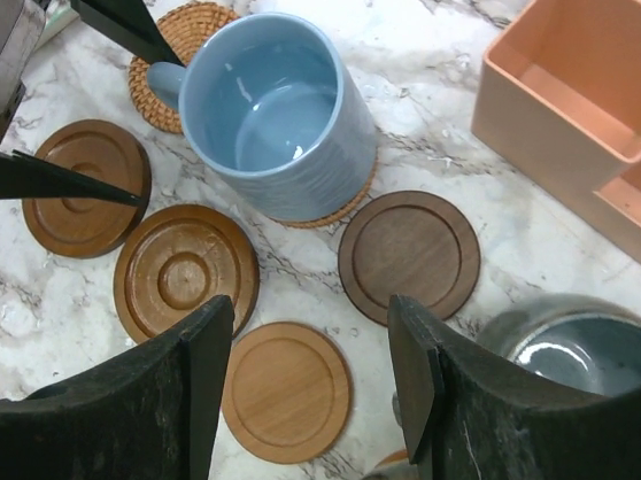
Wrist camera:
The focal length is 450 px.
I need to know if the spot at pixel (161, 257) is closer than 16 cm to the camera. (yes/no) No.
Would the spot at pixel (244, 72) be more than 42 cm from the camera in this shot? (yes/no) No.
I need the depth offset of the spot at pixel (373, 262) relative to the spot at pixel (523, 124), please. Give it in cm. Roughly 5.7 cm.
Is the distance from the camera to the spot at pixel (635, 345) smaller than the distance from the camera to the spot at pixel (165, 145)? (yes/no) Yes.
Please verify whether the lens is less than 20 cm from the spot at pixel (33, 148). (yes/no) No.
